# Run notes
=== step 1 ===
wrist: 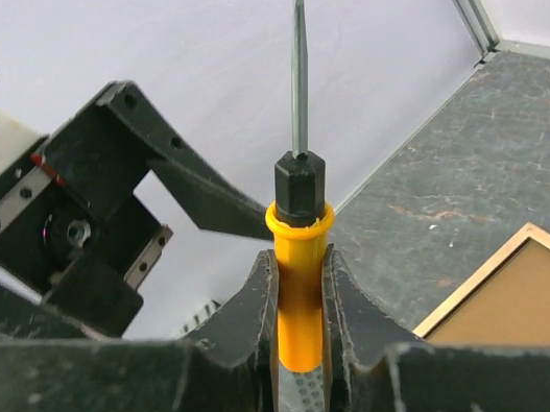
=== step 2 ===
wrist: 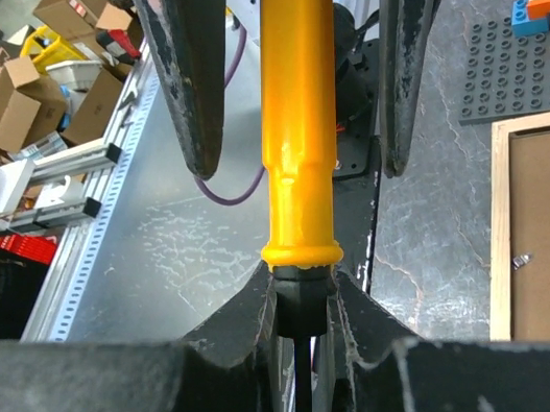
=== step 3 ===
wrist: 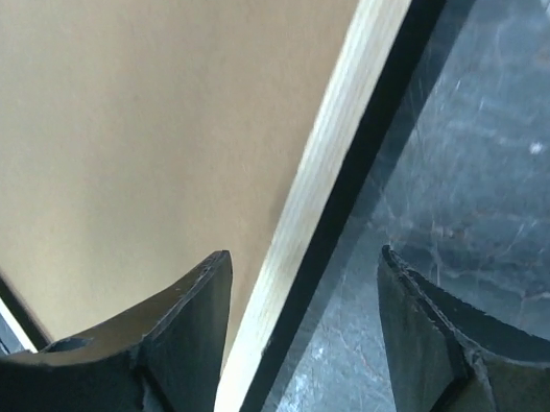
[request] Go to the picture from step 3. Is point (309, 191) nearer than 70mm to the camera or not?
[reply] No.
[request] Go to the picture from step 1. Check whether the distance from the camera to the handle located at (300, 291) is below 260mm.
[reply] Yes.
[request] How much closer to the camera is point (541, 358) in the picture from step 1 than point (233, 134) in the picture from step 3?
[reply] 145mm.
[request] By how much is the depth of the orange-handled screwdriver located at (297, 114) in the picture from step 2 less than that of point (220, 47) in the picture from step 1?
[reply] 602mm.
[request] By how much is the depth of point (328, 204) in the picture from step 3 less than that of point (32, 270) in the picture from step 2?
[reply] 871mm.
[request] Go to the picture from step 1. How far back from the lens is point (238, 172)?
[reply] 799mm.
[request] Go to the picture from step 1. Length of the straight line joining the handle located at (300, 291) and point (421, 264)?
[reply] 512mm.
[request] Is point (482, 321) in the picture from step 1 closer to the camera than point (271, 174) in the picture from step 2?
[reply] No.
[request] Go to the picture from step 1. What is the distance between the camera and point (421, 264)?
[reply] 605mm.
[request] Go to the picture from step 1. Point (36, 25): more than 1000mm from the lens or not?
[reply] No.
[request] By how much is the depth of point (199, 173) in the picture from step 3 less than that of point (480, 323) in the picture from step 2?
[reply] 162mm.
